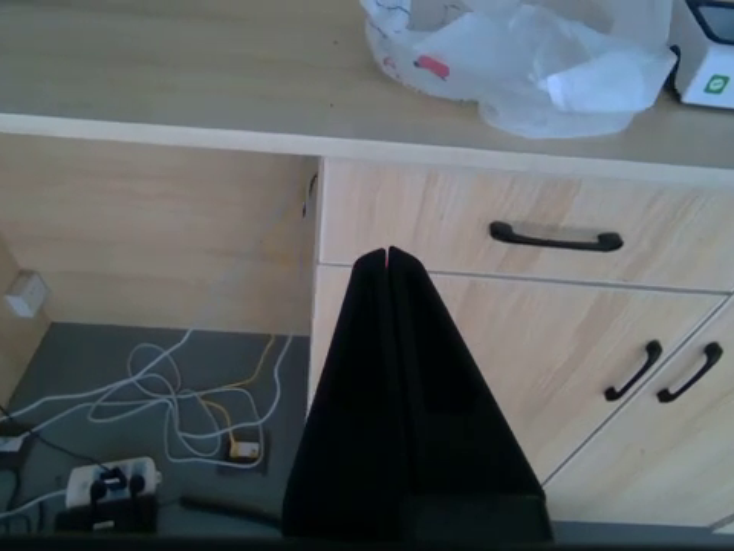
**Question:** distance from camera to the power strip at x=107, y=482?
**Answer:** 103.9 cm or so.

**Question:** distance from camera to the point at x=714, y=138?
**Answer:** 47.1 cm or so.

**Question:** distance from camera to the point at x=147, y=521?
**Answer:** 103.1 cm or so.

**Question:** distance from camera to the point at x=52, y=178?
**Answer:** 99.3 cm or so.

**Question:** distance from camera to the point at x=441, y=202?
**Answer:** 45.9 cm or so.

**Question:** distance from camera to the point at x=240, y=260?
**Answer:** 116.9 cm or so.

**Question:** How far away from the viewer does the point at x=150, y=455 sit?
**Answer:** Roughly 114.0 cm from the viewpoint.

